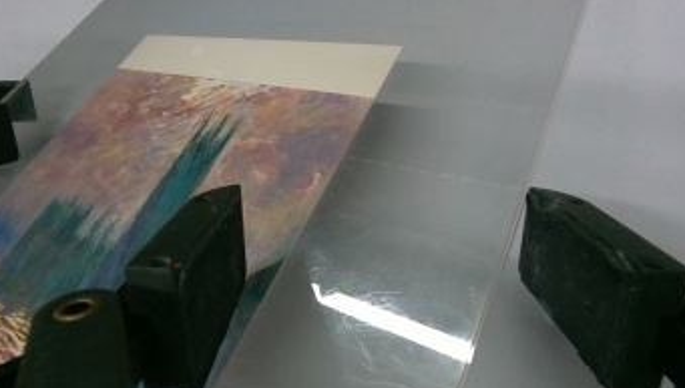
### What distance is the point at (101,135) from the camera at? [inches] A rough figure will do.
about 7 in

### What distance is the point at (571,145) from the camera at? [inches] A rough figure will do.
about 5 in

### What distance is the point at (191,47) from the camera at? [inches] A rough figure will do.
about 7 in

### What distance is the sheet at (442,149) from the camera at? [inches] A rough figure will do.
about 6 in

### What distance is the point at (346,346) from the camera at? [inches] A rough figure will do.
about 4 in

